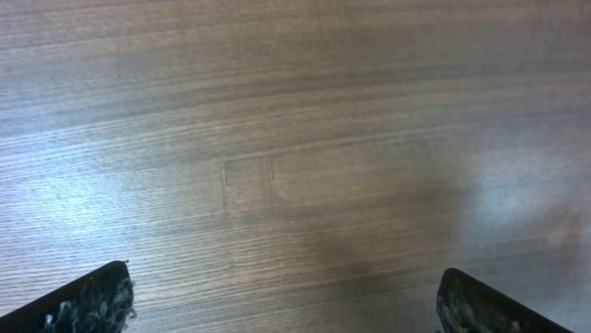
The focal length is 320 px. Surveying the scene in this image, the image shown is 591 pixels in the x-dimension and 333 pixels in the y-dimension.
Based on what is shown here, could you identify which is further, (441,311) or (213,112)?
(213,112)

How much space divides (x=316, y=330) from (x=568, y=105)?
0.983ft

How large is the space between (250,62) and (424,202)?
18.3 centimetres

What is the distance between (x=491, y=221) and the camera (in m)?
0.273

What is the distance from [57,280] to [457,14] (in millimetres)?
392

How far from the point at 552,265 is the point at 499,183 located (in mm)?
81

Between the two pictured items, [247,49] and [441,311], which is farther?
[247,49]

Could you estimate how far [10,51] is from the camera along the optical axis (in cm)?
24.0

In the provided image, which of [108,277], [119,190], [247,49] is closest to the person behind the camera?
[108,277]

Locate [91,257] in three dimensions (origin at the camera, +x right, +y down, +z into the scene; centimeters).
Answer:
(-14.8, 6.6, 22.9)

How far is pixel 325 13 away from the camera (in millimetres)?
277

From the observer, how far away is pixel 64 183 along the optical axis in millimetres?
233

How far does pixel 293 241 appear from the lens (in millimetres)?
249

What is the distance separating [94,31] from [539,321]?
311 mm

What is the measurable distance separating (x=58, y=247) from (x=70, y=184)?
46mm

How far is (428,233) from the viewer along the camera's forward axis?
0.867ft

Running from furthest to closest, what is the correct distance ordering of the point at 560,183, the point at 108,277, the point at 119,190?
1. the point at 560,183
2. the point at 119,190
3. the point at 108,277

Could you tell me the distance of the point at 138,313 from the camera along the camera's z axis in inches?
8.99

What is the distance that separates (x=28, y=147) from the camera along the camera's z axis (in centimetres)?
23.3

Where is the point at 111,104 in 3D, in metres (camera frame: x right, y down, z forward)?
(-0.142, -0.048, 0.245)

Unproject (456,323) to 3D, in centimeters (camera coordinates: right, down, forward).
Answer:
(4.3, 4.2, 8.7)

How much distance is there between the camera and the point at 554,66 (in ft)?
0.986
